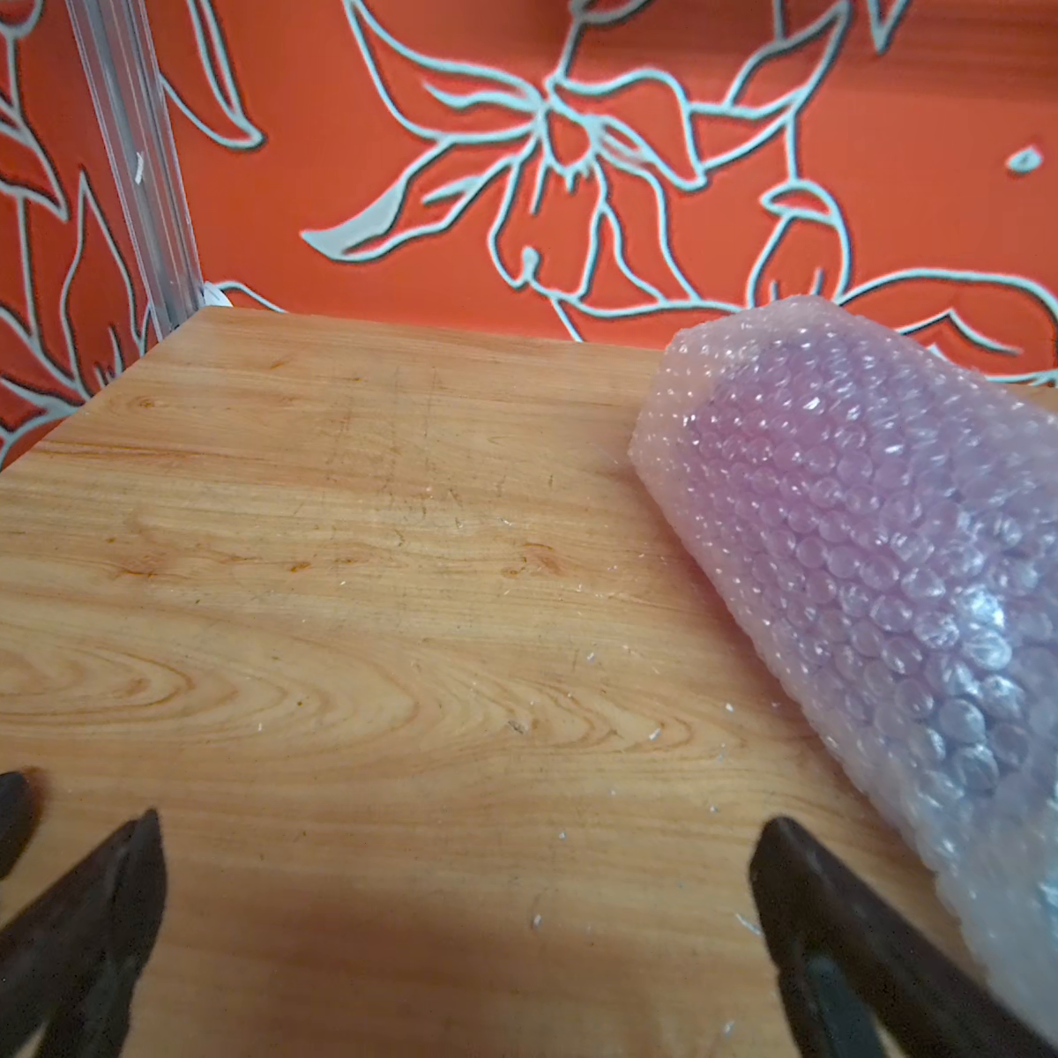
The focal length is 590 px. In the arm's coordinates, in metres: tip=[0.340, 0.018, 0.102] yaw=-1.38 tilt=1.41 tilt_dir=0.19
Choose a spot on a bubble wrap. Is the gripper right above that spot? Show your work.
Bubble wrap: at (1025, 626)
Going straight down, the gripper lands at: (449, 1033)
Error right in the image: about 0.139 m
Error up in the image: about 0.056 m
Image right, in the arm's axes = (cos(yaw), sin(yaw)) = (cos(-1.38), sin(-1.38)) = (0.190, -0.982)
Image up, in the arm's axes = (-sin(yaw), cos(yaw)) = (0.982, 0.190)
Move = error right * image right + error up * image up = 0.139 * (0.190, -0.982) + 0.056 * (0.982, 0.190) = (0.081, -0.126) m
New position = tip + move = (0.340, 0.018) + (0.081, -0.126) = (0.421, -0.108) m
Distance to move = sqrt(0.081^2 + (-0.126)^2) = 0.150 m
Lined up (within 0.02 m)? 0.150 >= 0.02, so no
